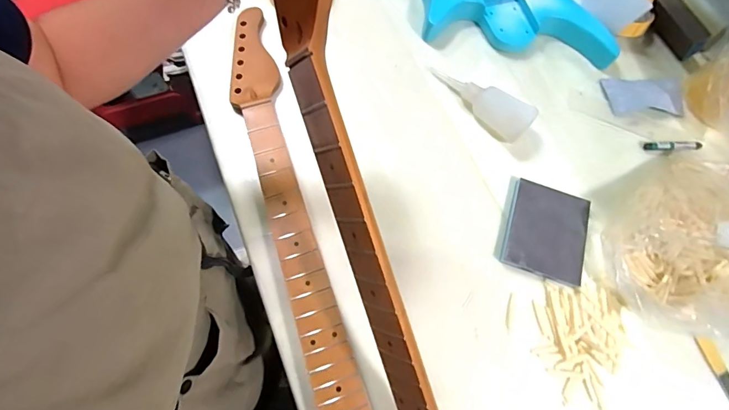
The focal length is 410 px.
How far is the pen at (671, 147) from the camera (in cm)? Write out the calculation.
Edges: (641, 146), (702, 146)
Real size across the line of sight ~ 9.1 cm
Size in pixels = 702 - 641 = 61 px
Depth = focal length * real size / size in pixels = 410 * 9.1 / 61 = 61.2 cm
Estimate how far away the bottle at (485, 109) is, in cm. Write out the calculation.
Edges: (431, 68), (534, 121)
Real size across the line of sight ~ 16.9 cm
Size in pixels = sqrt((534 - 431)**2 + (121 - 68)**2) = 116 px
Depth = focal length * real size / size in pixels = 410 * 16.9 / 116 = 59.7 cm
